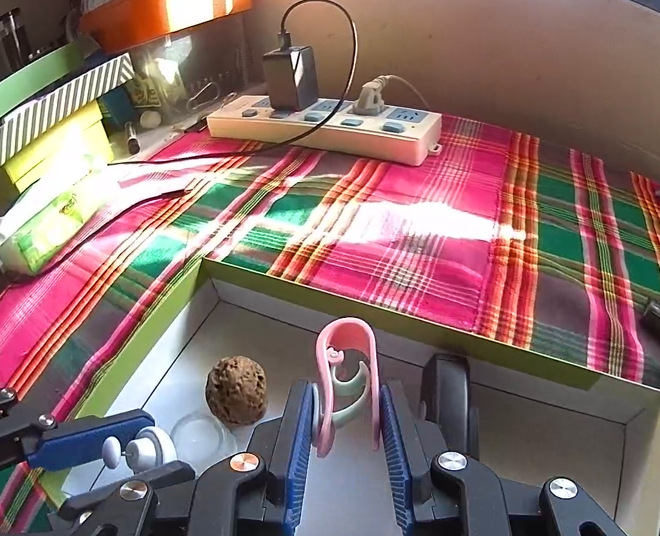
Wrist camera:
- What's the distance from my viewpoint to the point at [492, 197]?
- around 26.7 centimeters
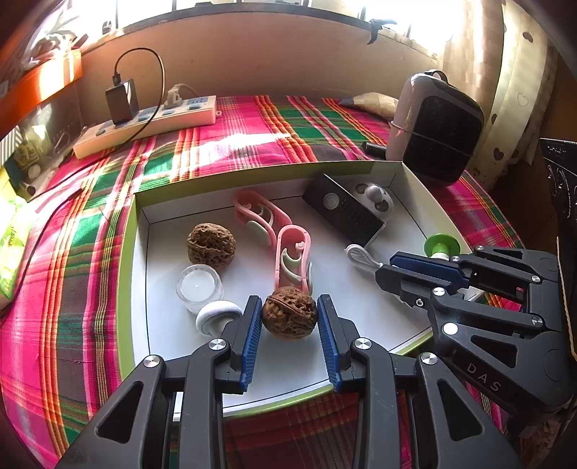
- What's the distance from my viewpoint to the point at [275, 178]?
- around 16.5 centimeters
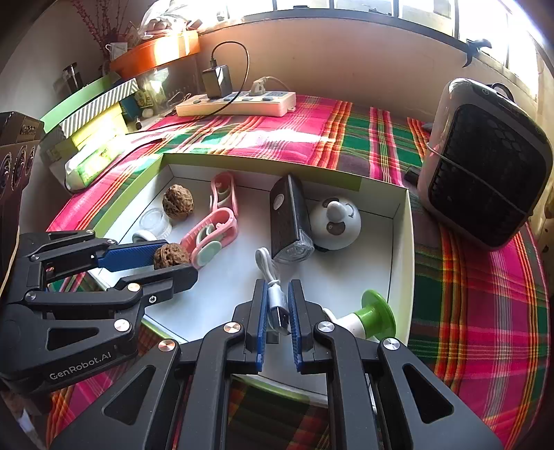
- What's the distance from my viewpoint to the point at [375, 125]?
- around 28.4 centimeters
